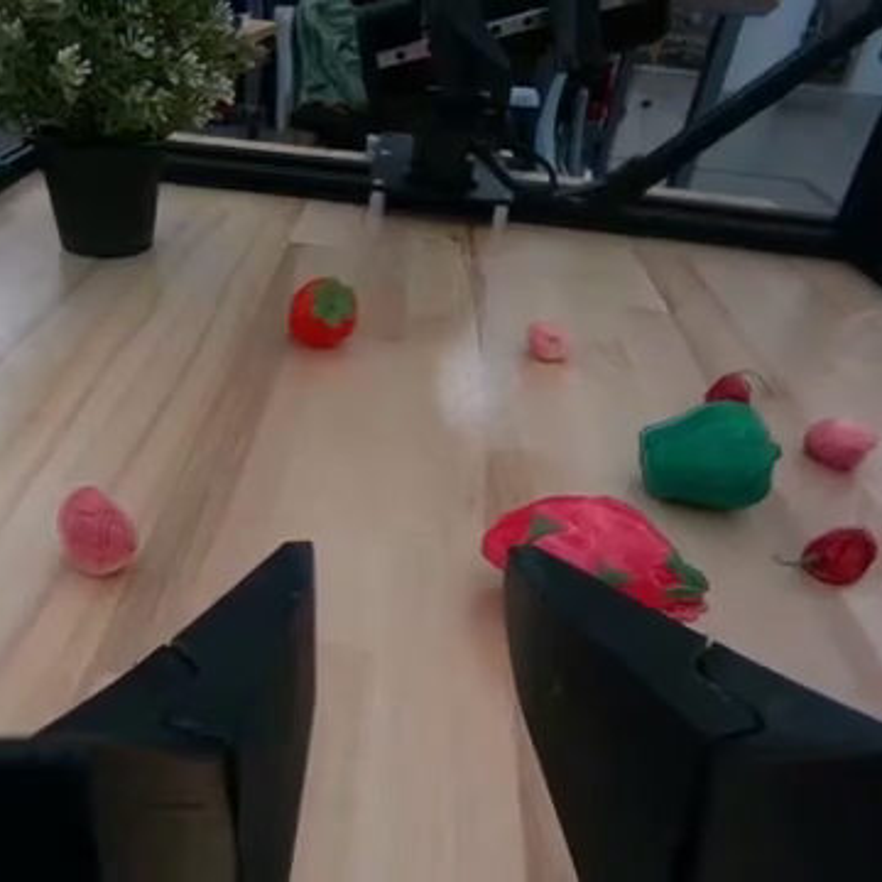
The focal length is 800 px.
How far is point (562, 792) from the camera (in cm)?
8.7
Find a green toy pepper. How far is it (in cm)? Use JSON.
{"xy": [706, 452], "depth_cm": 34.4}
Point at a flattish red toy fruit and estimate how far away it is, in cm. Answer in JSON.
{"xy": [324, 309], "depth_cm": 44.8}
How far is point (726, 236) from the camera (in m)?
0.709
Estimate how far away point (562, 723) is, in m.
0.086
